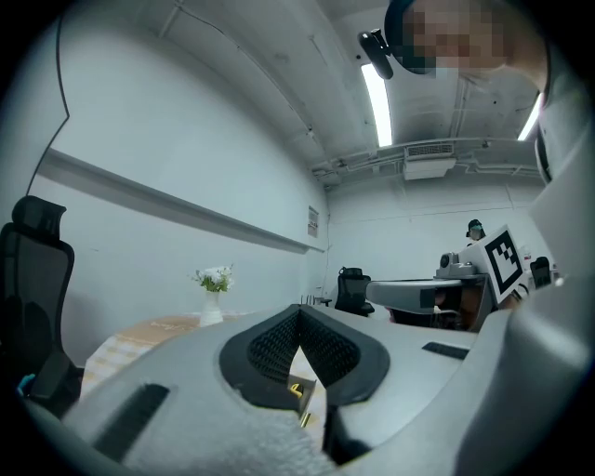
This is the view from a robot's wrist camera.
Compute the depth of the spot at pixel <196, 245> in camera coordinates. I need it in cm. 103.7 centimeters
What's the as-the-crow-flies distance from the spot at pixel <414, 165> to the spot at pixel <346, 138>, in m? 1.253 meters
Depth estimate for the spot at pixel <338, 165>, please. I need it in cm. 216.4 centimeters
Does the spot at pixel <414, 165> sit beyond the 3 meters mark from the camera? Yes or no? no
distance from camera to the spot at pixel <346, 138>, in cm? 204.4 centimeters
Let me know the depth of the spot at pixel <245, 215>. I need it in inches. 52.6 inches
